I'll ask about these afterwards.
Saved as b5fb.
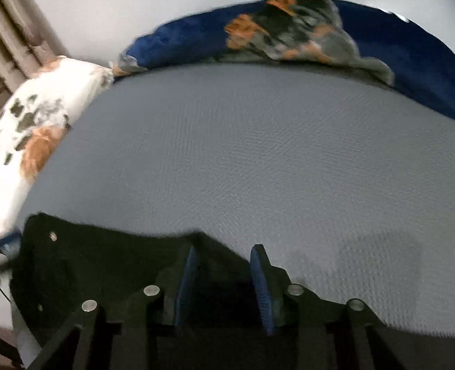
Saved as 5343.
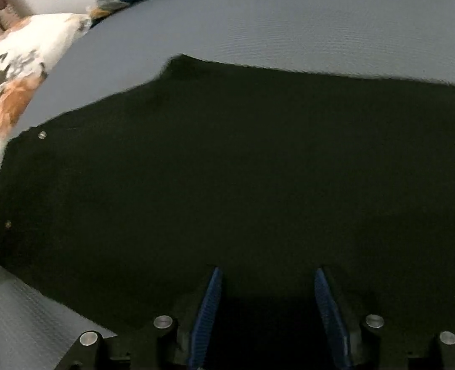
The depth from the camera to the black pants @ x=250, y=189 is 147mm.
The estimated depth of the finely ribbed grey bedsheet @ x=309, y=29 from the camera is 217mm.
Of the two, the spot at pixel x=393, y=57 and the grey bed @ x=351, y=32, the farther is the grey bed @ x=351, y=32.
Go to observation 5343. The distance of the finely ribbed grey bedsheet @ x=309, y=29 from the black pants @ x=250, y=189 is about 185mm.
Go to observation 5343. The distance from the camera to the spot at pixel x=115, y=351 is 69mm.
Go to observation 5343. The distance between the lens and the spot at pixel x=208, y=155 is 167mm.
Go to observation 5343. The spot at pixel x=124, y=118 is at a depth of 213mm.
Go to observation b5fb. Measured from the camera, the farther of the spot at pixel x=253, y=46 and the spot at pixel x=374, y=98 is the spot at pixel x=253, y=46.
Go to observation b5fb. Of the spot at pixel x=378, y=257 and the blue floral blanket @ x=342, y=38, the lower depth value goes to the spot at pixel x=378, y=257.
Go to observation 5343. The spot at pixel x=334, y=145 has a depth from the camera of 142mm.
